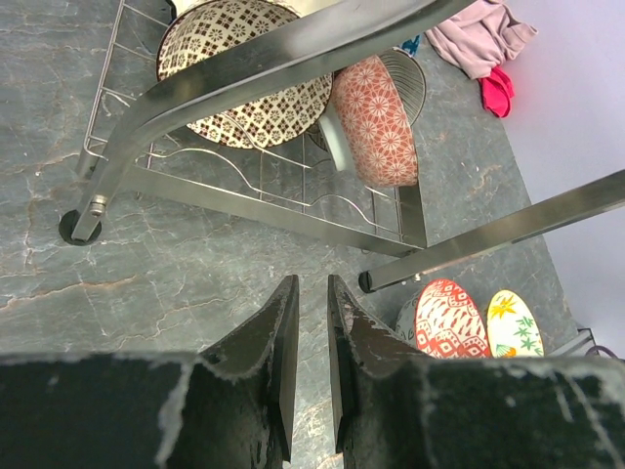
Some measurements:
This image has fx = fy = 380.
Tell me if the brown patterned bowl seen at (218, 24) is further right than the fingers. No
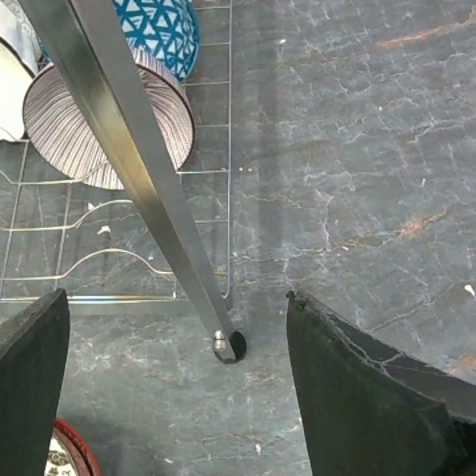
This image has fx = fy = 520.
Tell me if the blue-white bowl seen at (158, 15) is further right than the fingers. No
